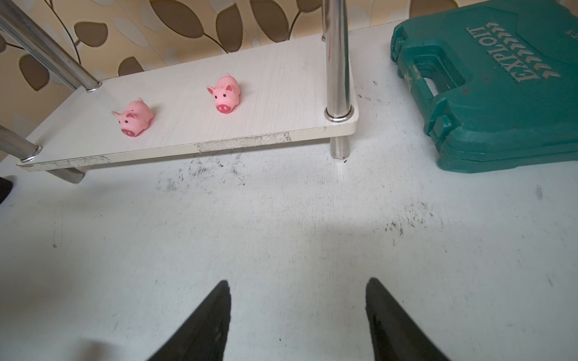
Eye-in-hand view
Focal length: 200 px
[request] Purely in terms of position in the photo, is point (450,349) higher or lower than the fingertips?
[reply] lower
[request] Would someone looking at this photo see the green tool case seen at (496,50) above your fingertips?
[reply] yes
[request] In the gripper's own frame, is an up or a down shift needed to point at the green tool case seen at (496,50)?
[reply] up
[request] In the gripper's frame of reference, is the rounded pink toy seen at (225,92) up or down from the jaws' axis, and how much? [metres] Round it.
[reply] up: 0.06
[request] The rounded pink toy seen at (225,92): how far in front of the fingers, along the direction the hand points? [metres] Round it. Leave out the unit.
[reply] 0.21
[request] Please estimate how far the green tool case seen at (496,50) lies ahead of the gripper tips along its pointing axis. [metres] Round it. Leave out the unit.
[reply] 0.20
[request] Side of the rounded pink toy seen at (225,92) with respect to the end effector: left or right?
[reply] left
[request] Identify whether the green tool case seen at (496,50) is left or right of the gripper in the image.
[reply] right
